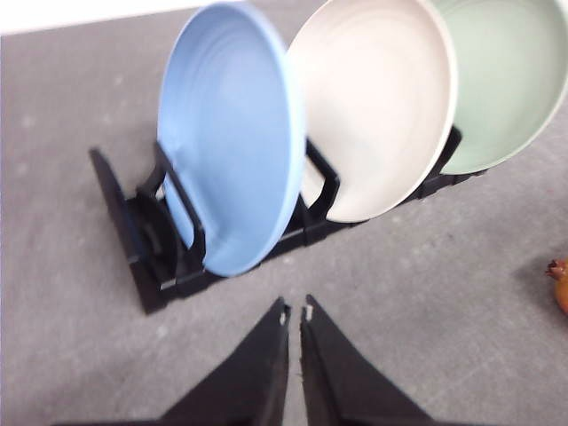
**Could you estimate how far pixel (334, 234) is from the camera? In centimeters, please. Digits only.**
40.7

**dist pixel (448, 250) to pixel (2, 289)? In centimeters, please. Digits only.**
40.3

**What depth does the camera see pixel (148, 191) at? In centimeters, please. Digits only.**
37.6

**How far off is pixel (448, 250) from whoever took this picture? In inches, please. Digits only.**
16.0

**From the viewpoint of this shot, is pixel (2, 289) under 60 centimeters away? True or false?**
true

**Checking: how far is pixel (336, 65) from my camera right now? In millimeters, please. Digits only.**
400

